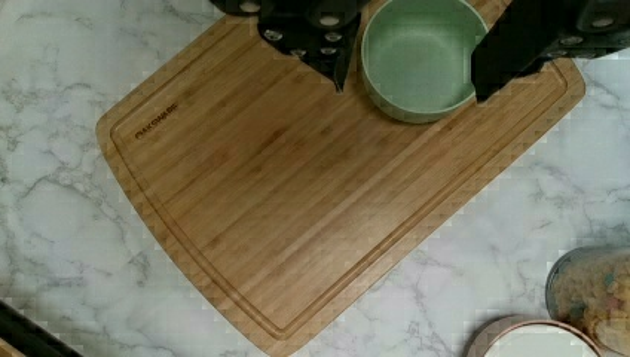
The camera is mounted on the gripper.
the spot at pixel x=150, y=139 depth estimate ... 0.450 m
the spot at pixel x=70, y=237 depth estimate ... 0.448 m
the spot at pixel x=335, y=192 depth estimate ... 0.439 m
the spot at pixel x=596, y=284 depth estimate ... 0.377 m
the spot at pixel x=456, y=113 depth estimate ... 0.450 m
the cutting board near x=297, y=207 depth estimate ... 0.437 m
